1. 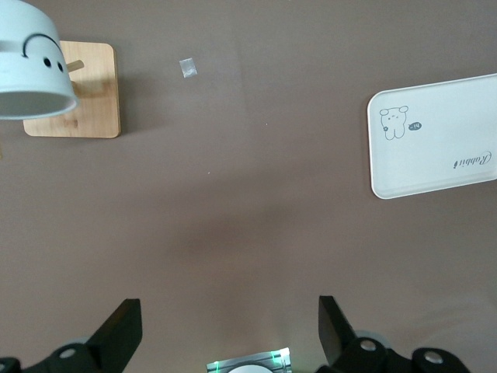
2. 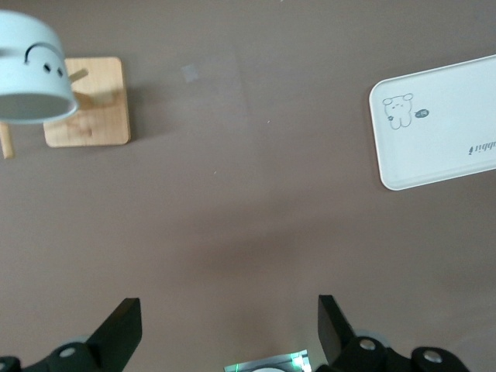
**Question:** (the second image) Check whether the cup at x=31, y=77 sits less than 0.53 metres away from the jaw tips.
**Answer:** Yes.

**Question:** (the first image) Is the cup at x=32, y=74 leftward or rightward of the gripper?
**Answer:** Left.

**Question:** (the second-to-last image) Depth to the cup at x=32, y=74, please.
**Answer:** Roughly 0.264 metres.

